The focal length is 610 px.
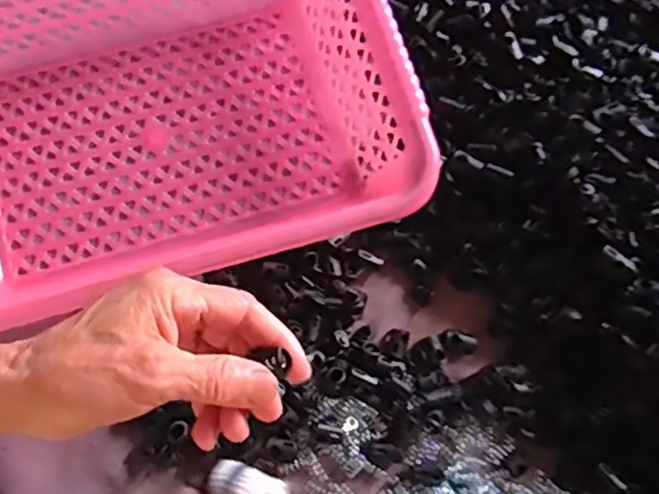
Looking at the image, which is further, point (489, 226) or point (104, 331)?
point (489, 226)

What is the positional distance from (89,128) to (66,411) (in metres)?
0.236

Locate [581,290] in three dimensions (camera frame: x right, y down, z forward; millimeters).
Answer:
(151, 26, 418)

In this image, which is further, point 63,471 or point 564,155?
point 564,155

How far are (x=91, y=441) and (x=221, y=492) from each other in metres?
0.104

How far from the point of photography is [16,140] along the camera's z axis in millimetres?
394

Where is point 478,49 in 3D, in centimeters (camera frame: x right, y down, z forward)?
(9.8, -13.8, 44.4)

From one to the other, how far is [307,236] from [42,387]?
17.2 centimetres

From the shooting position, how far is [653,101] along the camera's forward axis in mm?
433

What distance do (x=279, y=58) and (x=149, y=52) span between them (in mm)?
95

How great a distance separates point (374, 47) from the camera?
389 millimetres

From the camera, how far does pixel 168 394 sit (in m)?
0.242

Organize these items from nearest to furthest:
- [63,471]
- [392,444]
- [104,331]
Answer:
1. [104,331]
2. [63,471]
3. [392,444]

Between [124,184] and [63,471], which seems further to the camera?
[124,184]

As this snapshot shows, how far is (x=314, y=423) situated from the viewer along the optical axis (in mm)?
395

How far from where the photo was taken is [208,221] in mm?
414

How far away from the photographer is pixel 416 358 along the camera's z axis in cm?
42.1

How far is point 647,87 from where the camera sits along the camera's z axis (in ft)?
1.448

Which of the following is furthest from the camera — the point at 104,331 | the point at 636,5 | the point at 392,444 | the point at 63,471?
the point at 636,5

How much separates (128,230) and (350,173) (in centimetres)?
16.0

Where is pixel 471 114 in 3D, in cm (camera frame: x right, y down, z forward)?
(9.1, -9.0, 43.2)

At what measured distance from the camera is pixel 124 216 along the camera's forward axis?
1.318ft

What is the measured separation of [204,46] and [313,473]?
0.301 metres
